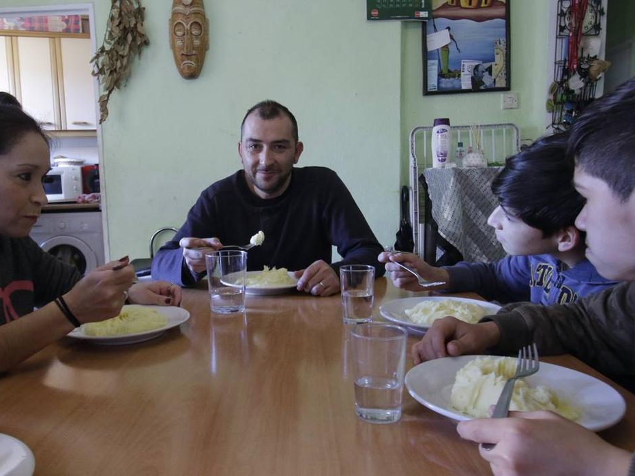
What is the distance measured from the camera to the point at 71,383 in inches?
34.4

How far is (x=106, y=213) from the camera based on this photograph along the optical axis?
3713 mm

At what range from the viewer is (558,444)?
1.93 ft

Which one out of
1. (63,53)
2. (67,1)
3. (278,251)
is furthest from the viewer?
(63,53)

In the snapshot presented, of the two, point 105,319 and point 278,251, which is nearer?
point 105,319

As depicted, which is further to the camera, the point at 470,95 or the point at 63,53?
the point at 63,53

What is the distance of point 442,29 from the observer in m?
3.53

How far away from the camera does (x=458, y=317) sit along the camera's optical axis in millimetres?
1198

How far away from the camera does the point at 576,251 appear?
1.44 metres

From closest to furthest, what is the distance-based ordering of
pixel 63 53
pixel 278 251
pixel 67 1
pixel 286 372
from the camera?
pixel 286 372 < pixel 278 251 < pixel 67 1 < pixel 63 53

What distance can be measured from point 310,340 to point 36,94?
5.29m

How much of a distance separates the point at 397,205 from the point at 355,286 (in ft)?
8.07

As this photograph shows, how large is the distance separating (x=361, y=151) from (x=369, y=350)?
2968mm

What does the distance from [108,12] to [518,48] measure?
275 cm

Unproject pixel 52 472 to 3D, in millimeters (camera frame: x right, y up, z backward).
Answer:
(-309, -273, -597)

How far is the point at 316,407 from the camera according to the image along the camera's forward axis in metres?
0.78

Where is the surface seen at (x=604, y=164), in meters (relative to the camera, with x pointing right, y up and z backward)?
(0.42, 0.11, -0.82)

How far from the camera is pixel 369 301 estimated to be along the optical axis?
1.31m

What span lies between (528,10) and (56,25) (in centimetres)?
446

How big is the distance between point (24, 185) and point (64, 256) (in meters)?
3.33

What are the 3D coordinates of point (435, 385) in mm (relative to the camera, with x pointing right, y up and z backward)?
(182, -229, -836)

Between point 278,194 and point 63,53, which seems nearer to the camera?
point 278,194

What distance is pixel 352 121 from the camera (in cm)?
361
